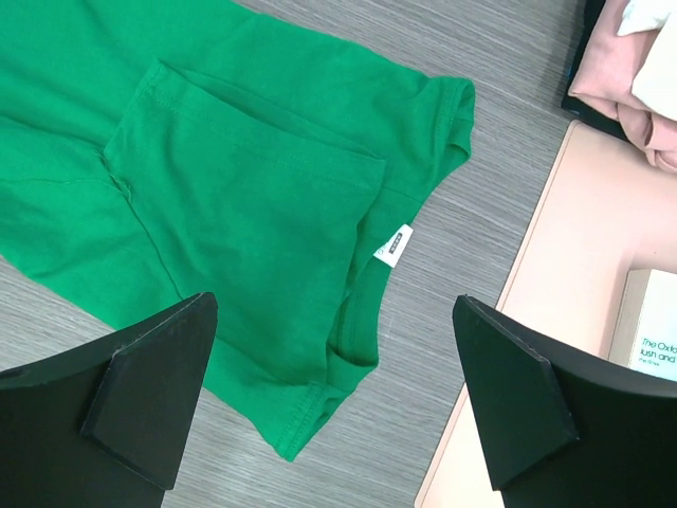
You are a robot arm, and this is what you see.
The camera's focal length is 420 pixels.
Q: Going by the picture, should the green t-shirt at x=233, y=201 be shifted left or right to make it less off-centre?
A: right
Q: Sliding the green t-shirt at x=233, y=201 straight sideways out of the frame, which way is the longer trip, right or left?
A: right
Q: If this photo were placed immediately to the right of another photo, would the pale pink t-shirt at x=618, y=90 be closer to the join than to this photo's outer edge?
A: no
